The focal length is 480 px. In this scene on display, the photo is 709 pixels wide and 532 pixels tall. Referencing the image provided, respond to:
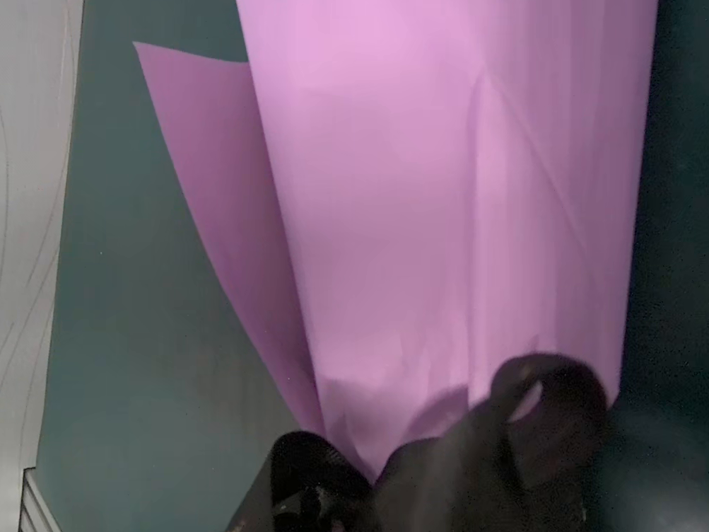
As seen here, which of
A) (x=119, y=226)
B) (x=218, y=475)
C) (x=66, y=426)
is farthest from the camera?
(x=66, y=426)

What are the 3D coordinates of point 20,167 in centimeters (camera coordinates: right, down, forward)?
(-38.1, -10.4, 58.6)

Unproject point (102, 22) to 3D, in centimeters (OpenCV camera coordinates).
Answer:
(-26.7, -24.3, 55.0)

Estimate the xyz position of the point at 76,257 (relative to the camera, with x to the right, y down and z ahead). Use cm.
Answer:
(-30.8, -0.7, 56.1)

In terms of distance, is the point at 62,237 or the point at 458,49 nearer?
the point at 458,49

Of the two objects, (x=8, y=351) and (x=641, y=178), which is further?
(x=8, y=351)

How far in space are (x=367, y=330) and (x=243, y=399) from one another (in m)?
0.17

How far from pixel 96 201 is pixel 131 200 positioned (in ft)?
0.35

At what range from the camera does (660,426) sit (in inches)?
4.82

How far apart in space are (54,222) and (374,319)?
60.7 cm

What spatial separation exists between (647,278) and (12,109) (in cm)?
66.6

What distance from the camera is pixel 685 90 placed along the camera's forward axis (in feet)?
0.42

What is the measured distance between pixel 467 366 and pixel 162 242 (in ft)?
1.05

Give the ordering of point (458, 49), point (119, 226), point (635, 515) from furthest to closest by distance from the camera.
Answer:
1. point (119, 226)
2. point (635, 515)
3. point (458, 49)

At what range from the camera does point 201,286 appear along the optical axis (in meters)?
0.33

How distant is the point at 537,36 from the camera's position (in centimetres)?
10.0

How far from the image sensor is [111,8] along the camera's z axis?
1.740 feet

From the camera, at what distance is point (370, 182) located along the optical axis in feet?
0.41

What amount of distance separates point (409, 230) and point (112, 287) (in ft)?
1.36

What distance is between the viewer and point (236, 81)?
175mm

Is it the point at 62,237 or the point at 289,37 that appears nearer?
the point at 289,37

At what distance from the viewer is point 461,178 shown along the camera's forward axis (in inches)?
4.29

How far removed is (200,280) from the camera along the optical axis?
0.33 m
